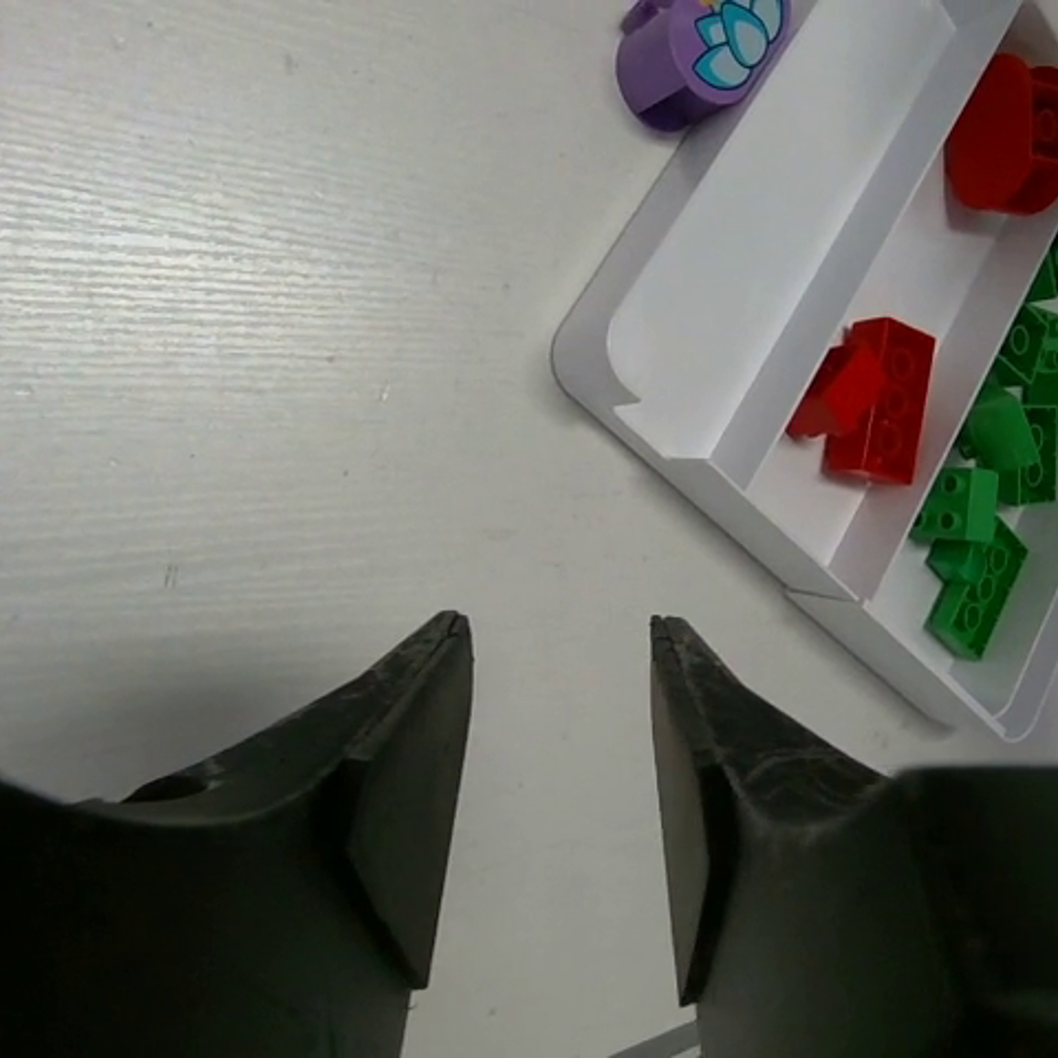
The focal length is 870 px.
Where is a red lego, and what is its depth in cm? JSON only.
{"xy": [878, 450], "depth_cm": 35.4}
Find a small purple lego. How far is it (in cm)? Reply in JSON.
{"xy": [691, 56], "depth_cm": 28.4}
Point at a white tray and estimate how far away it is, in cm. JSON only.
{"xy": [799, 219], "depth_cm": 35.1}
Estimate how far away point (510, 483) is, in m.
0.30
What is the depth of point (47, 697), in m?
0.23
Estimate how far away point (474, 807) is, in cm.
29.8
